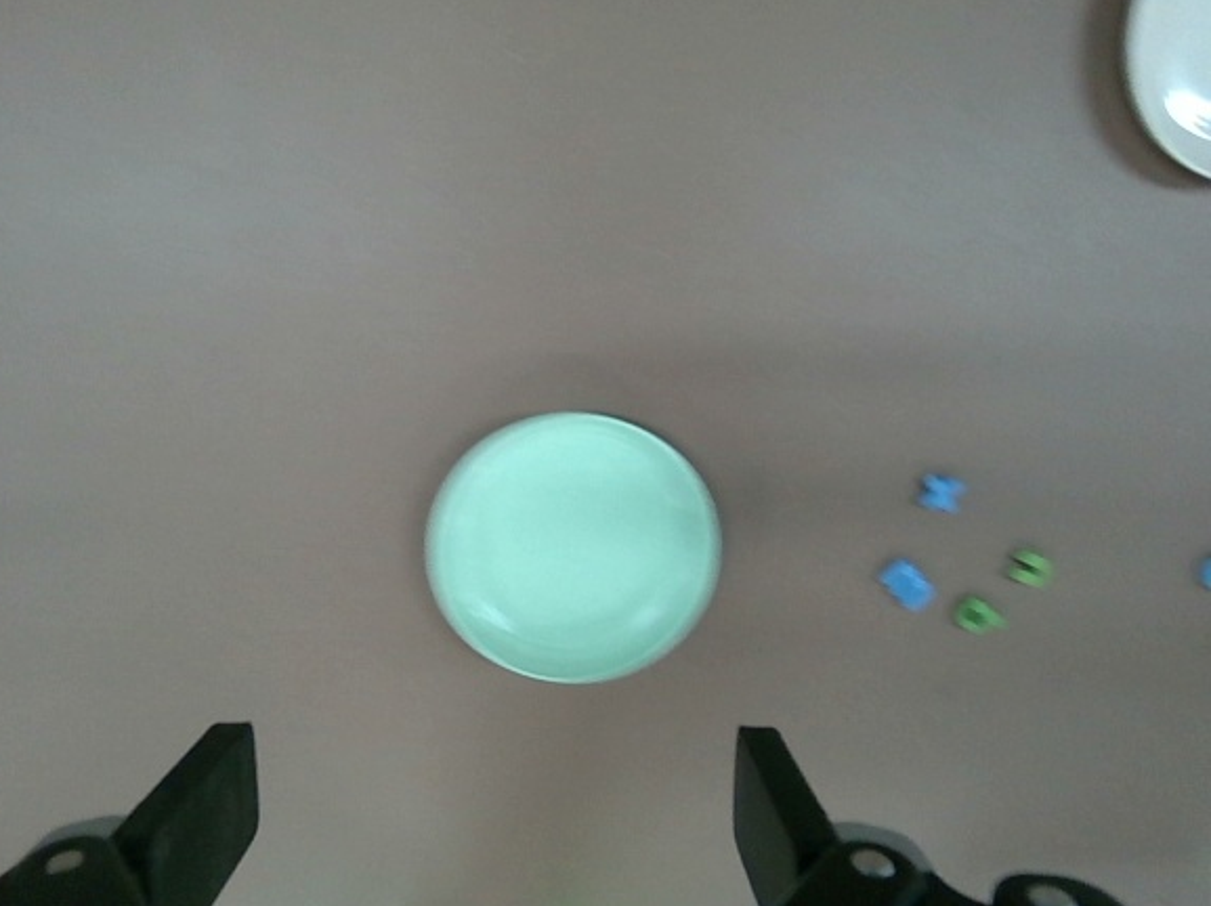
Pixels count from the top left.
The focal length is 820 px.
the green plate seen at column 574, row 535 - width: 20 cm
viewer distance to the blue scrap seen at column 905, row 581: 62 cm
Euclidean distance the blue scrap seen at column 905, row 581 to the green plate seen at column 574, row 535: 26 cm
